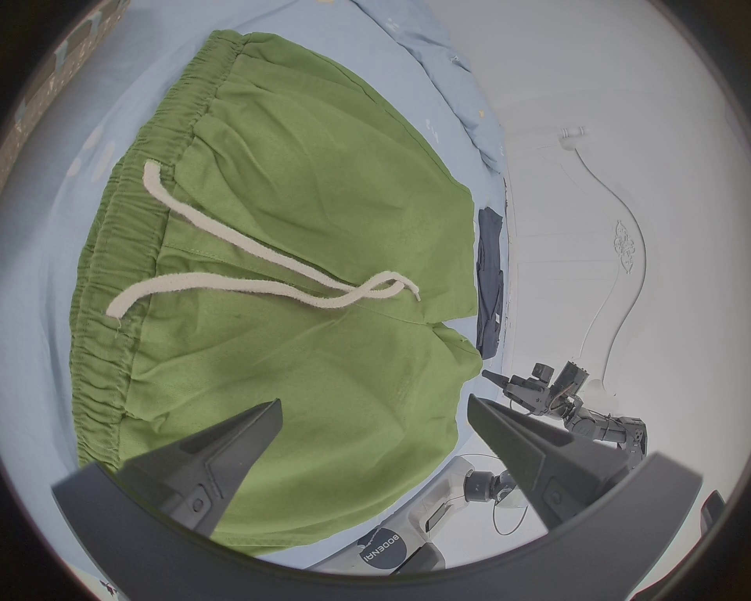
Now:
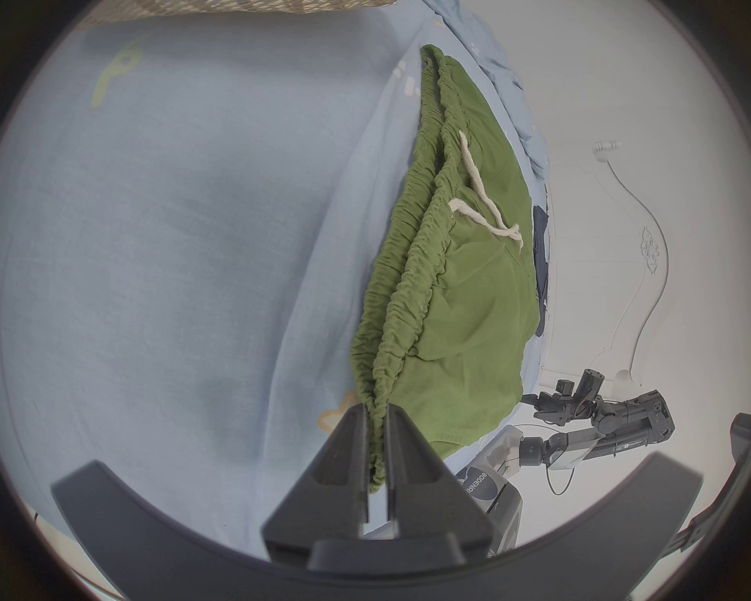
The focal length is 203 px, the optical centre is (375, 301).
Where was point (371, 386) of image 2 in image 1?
moved
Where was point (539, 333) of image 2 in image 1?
[490, 356]
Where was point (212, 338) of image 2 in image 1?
out of view
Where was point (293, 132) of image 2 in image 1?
out of view
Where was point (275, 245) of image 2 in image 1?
out of view
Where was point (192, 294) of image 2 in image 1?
out of view
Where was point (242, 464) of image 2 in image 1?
out of view
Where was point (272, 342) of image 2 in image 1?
out of view
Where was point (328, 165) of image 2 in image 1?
out of view
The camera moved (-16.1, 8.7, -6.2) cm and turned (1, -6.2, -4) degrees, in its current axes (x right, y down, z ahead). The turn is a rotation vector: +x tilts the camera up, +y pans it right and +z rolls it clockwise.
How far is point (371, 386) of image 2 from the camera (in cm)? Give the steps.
In image 1: it moved, so can't triangulate
Estimated depth ≈ 9.0 cm
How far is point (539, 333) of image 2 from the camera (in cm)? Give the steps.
In image 1: (490, 356)
Lens distortion: too large to triangulate
Estimated depth ≈ 55.6 cm
